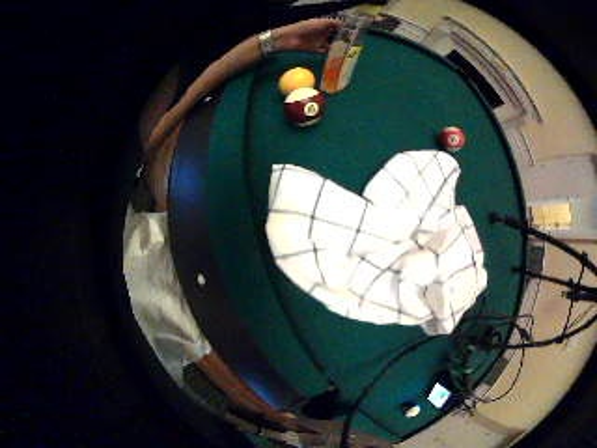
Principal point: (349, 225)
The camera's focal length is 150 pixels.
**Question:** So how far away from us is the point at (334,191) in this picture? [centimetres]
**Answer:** 18.9

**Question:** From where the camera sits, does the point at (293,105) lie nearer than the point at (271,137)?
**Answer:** yes

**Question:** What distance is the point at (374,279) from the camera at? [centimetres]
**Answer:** 19.2

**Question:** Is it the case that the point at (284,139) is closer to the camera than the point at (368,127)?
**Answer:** yes

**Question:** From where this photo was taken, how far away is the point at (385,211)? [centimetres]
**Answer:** 20.7

